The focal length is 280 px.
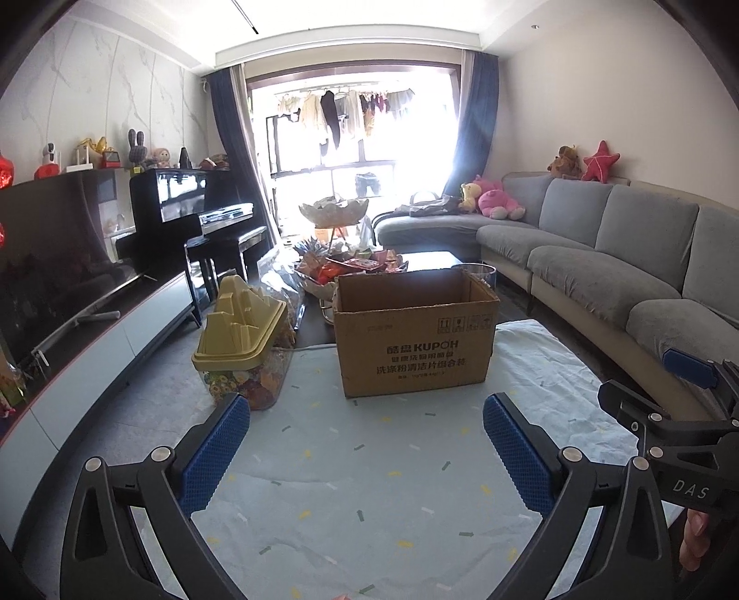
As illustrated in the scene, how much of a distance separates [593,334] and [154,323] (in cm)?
206.3

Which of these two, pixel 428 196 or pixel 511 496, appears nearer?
pixel 511 496

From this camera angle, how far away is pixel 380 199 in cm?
411.9

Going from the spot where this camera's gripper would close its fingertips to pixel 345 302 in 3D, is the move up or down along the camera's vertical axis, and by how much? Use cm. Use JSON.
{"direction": "up", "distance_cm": 5.5}

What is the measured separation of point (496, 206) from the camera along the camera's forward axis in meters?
2.15

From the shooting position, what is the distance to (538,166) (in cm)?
206.0

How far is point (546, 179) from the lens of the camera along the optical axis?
6.013ft

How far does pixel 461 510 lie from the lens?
0.24 metres

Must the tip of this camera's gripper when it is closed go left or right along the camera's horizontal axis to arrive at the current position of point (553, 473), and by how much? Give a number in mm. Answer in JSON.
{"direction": "right", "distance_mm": 52}

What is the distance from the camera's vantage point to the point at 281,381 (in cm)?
46.9

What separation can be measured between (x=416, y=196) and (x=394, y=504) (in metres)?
3.97

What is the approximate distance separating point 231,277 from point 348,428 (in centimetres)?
29.5

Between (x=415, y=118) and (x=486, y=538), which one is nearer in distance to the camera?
(x=486, y=538)

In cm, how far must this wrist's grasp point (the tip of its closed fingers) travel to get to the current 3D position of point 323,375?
37.2

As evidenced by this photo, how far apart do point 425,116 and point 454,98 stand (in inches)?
24.88

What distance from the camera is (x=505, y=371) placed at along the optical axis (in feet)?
1.47

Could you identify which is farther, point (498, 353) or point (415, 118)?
point (415, 118)

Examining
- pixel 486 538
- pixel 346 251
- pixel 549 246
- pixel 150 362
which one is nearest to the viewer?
pixel 486 538

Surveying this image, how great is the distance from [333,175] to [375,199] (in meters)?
0.74

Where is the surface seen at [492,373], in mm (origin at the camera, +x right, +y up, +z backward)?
(219, -103, -450)

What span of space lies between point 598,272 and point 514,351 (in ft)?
2.47

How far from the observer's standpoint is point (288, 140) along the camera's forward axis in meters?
3.59

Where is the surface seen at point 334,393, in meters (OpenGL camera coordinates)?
(-0.050, -0.128, -0.442)

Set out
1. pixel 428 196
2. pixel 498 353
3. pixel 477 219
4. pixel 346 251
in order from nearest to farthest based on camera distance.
1. pixel 498 353
2. pixel 346 251
3. pixel 477 219
4. pixel 428 196

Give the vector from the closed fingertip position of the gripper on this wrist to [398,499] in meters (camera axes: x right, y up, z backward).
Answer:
(0.037, -0.171, -0.135)

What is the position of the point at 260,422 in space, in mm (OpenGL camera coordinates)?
(-159, -163, -387)

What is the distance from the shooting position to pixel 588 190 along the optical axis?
1.36 meters
